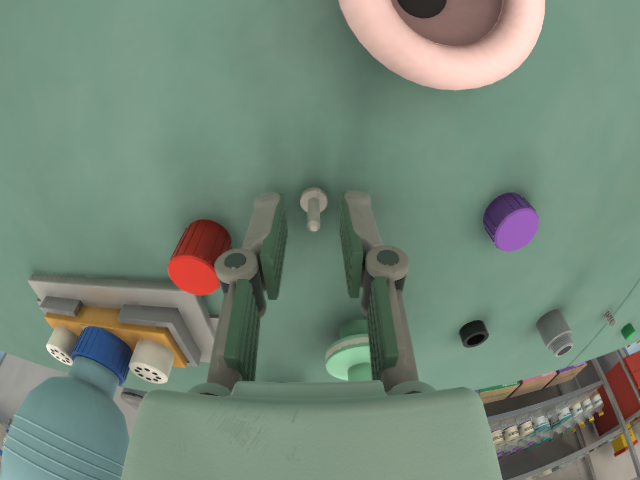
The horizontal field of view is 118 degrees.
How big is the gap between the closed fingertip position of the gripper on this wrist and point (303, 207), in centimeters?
2.7

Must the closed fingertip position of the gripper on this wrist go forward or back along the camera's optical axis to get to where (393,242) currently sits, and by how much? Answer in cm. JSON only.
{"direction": "forward", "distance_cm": 4.3}

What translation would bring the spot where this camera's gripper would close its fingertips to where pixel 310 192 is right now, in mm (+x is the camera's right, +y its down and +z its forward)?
(-2, -20, 17)

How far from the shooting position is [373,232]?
11.6 cm

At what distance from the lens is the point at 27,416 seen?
0.345 feet

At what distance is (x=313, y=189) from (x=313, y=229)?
0.025 m

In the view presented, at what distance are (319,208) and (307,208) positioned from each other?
1.1 centimetres

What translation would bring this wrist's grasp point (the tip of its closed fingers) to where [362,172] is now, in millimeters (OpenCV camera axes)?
(24, -30, 15)

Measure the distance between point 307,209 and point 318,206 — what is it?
11 mm

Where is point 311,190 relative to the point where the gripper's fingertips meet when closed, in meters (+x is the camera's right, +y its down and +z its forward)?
(-0.001, -0.021, 0.017)

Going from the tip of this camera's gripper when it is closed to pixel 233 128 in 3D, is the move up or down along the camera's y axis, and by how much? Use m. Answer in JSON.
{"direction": "up", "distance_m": 0.049}

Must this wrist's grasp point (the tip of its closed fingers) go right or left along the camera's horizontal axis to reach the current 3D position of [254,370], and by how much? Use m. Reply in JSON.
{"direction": "left", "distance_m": 0.018}

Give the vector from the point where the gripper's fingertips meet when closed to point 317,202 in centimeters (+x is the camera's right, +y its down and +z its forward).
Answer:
(0.2, -1.5, 1.7)

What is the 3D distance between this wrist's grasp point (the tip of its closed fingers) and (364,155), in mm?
46

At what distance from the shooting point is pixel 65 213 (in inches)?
6.32

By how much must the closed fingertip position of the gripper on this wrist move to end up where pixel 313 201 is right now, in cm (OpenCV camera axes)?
(0.0, -1.6, 1.6)

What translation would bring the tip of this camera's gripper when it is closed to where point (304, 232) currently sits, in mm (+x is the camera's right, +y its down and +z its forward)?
(-6, -1, 38)

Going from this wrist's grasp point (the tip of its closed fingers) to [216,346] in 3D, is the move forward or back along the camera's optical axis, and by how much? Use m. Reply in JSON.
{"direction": "back", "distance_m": 0.052}

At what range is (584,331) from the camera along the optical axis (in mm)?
271

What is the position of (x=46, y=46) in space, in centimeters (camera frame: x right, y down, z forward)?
(-14.3, -10.2, 9.5)
